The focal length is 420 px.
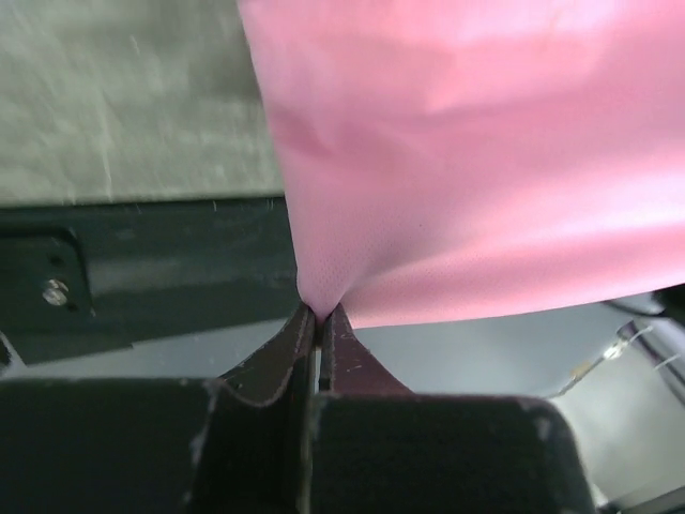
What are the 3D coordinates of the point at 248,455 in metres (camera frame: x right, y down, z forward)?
(-0.011, 0.024, 0.050)

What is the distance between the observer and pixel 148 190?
0.226 metres

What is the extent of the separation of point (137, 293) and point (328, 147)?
6.45 inches

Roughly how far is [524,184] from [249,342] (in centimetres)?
24.8

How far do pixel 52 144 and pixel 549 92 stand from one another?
0.835 ft

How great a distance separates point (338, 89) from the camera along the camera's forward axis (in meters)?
0.200

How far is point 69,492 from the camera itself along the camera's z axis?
0.029 meters

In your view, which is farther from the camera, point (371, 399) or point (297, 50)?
point (297, 50)

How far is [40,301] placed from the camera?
0.795 feet

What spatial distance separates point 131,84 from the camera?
18.6 cm

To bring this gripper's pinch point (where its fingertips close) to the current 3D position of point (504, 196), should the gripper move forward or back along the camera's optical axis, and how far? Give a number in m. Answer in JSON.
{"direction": "forward", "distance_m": 0.041}

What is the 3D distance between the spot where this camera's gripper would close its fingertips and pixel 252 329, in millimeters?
204

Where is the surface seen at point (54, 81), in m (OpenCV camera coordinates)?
(-0.122, -0.075, 0.175)

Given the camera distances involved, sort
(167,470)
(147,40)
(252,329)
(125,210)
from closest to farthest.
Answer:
(167,470)
(147,40)
(125,210)
(252,329)

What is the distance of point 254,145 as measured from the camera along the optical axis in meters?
0.229

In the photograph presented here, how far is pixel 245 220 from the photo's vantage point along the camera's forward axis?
26.2 cm

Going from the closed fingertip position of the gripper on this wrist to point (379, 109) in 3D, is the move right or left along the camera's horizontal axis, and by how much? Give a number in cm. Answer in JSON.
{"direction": "right", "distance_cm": 2.5}

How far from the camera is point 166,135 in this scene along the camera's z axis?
0.208 meters

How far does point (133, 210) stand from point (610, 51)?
0.279 meters

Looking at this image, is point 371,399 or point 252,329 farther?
point 252,329

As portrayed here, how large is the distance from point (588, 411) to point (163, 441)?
1.069m

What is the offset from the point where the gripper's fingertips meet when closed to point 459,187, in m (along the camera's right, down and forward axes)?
(0.060, -0.050, 0.040)

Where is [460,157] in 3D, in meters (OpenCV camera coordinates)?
(0.057, -0.048, 0.197)

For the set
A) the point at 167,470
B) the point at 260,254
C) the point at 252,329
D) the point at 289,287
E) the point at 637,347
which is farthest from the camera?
the point at 637,347

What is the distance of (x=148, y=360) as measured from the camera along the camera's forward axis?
32.4cm

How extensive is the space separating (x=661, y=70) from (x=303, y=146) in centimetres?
20.3
